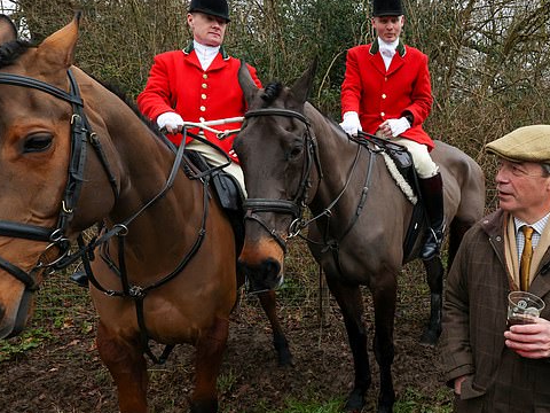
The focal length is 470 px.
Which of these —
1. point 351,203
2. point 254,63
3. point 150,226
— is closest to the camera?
point 150,226

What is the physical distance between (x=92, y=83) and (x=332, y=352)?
3.47 meters

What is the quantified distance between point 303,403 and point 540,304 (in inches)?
99.6

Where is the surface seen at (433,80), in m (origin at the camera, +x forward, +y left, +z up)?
(7.19, -2.44, 1.93)

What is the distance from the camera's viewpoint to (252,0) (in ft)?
24.0

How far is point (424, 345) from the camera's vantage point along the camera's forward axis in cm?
460

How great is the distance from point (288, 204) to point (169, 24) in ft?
17.6

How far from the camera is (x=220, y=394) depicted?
3.82 m

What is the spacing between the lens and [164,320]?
235cm

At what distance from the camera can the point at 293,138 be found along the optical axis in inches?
97.4

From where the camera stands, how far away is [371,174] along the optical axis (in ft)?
11.0

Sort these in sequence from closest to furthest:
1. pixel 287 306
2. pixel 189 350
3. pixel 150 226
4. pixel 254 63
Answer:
pixel 150 226
pixel 189 350
pixel 287 306
pixel 254 63

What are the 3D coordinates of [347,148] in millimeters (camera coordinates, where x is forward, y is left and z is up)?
(3224, -501, 398)

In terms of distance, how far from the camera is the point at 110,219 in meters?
2.12

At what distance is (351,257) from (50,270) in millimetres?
2071

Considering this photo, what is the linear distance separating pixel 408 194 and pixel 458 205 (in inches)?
57.1

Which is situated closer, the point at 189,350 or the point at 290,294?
the point at 189,350

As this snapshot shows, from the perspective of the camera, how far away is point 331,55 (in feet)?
25.9

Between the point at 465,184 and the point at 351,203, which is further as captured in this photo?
the point at 465,184

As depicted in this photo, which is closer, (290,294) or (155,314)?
(155,314)

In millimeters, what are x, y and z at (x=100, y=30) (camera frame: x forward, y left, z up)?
(7351, 2714, 2733)

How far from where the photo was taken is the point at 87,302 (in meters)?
5.76

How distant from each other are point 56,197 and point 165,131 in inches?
57.4
